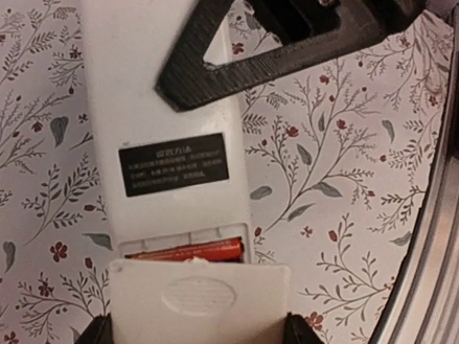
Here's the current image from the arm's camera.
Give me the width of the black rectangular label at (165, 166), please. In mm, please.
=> About 16mm.
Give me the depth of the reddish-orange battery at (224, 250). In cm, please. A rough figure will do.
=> That's 13cm.
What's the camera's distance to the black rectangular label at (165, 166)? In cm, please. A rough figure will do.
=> The depth is 12cm.
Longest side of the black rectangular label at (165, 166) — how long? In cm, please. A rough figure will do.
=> Estimated 4cm.
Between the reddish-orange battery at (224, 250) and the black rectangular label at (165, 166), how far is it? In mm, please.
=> ~38mm
